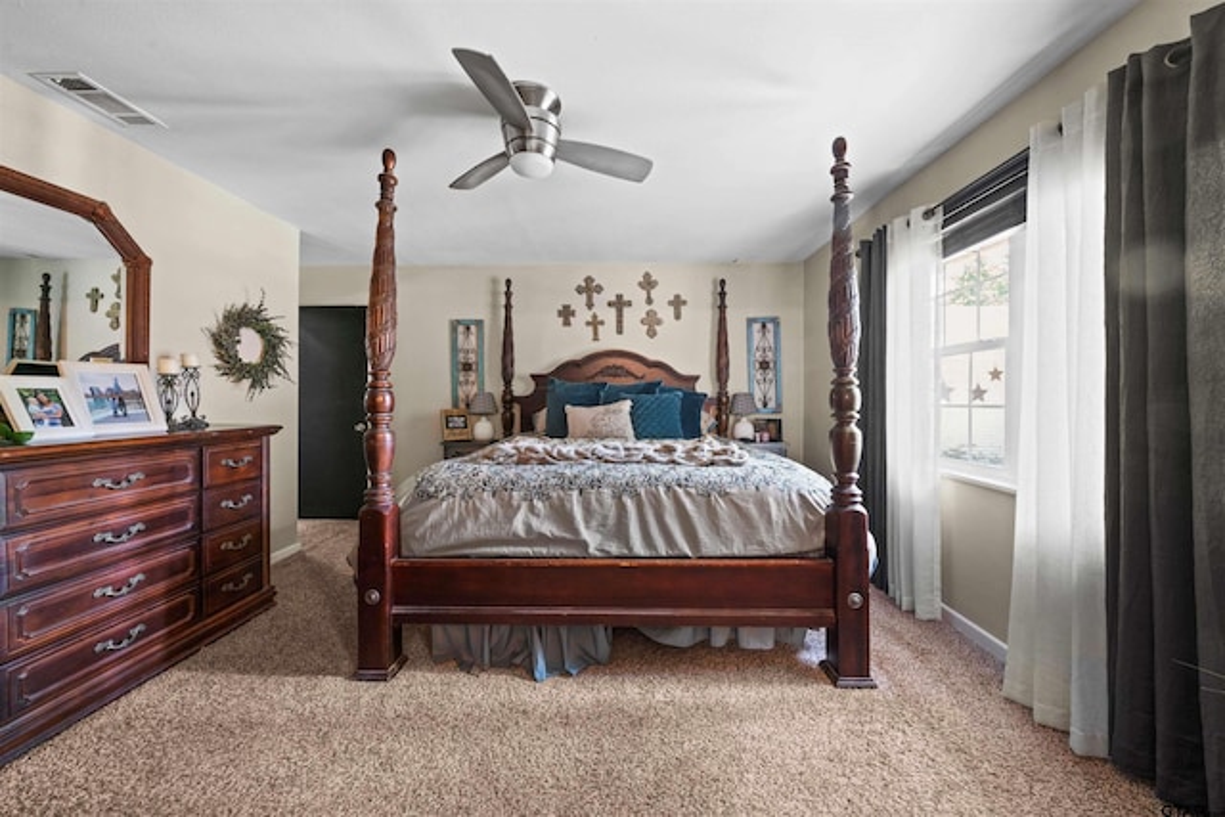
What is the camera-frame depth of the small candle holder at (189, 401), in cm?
272.1
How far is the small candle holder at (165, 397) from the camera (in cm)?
260.7
